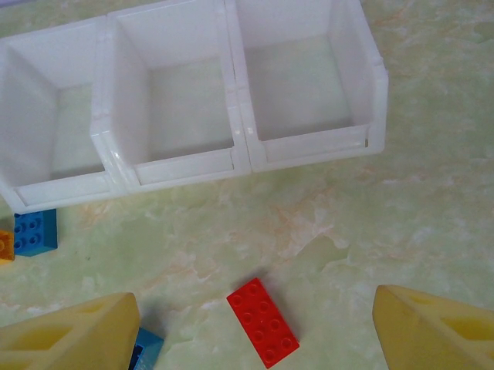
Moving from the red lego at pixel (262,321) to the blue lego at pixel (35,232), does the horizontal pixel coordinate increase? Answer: No
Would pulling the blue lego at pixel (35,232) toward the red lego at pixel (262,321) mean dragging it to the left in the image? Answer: No
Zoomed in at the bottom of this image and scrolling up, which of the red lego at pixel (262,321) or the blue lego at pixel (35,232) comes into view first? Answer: The red lego
